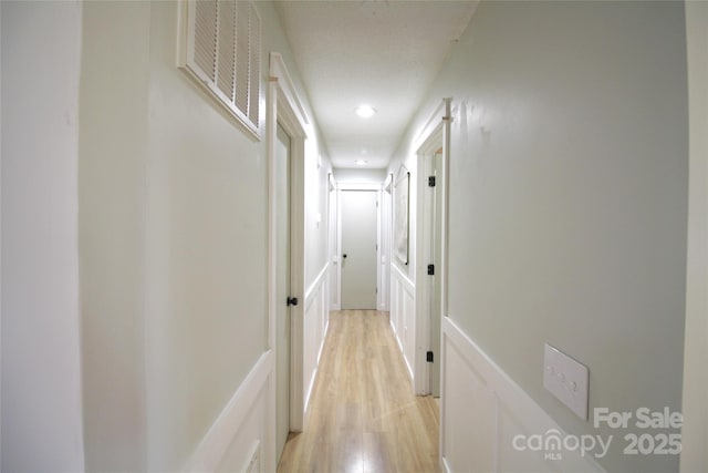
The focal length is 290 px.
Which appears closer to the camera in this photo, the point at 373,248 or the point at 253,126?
the point at 253,126

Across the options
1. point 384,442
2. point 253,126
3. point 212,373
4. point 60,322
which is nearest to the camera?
point 60,322

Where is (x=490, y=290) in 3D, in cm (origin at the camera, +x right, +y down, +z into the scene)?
(53, 21, 114)

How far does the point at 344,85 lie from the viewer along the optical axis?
2.03m

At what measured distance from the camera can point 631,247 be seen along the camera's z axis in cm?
55

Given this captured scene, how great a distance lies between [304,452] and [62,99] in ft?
6.86

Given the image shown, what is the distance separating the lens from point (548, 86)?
2.63 feet

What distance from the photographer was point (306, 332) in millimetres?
2174

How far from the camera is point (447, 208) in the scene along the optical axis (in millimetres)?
1644

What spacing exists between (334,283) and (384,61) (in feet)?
12.5

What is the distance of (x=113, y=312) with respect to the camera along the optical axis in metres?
0.48

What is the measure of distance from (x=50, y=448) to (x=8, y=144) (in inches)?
18.7

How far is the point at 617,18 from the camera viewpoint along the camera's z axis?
586 mm

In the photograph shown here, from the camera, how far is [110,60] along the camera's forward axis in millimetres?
477

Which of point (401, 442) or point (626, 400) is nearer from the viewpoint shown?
point (626, 400)

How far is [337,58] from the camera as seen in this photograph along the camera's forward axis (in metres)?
1.69

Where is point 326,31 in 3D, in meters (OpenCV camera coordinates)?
(-0.13, -1.01, 1.45)

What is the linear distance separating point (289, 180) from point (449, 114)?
3.49ft

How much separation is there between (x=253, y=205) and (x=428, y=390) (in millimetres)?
2281

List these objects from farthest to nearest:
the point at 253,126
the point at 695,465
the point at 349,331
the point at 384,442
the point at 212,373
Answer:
the point at 349,331, the point at 384,442, the point at 253,126, the point at 212,373, the point at 695,465

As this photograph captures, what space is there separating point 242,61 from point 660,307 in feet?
3.67

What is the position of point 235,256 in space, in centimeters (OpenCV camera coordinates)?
(-36, 6, 88)

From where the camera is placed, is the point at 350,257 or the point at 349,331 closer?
the point at 349,331
